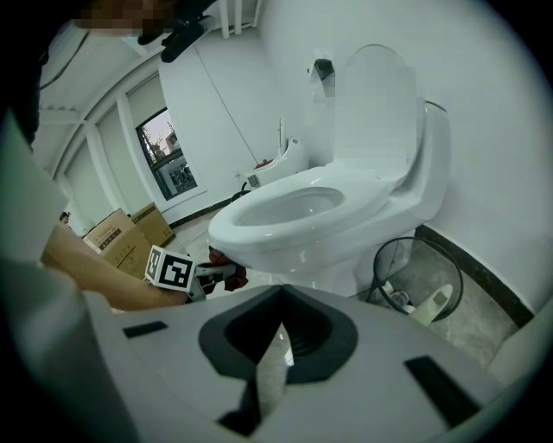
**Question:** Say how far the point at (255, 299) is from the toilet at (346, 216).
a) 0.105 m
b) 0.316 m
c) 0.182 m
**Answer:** c

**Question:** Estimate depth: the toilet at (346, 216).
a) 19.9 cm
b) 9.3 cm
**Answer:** a

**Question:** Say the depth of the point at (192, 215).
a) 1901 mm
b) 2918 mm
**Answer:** a

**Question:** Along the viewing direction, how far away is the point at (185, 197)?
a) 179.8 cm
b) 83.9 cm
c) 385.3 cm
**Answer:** a

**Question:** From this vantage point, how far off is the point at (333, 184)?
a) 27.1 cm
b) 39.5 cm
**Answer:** b

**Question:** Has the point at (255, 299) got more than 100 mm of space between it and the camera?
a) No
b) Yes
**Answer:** a

